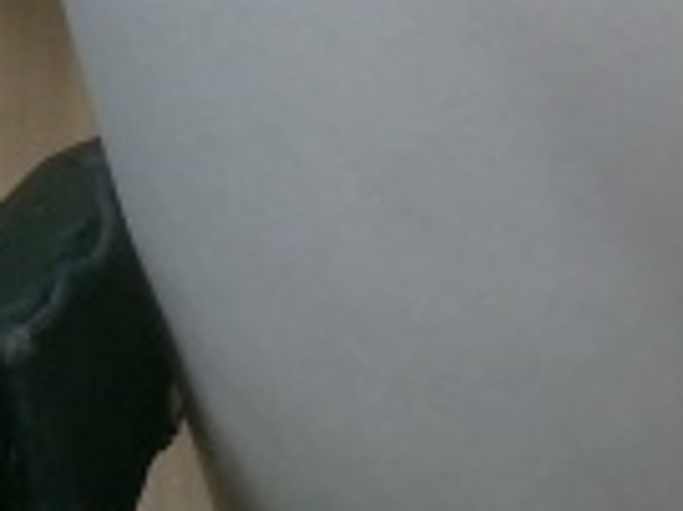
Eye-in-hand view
Between pixel (x=154, y=290) and pixel (x=290, y=199), the one that lies farther from the camera is pixel (x=154, y=290).
Pixel (x=442, y=326) sits 61 mm from the camera.
Along the viewing axis, pixel (x=37, y=37) lies beyond pixel (x=169, y=295) by 237 mm.
Relative to the camera, pixel (x=53, y=452) sits at a depth of 73 mm.
The camera's distance to pixel (x=604, y=508) comes out to 65 mm.
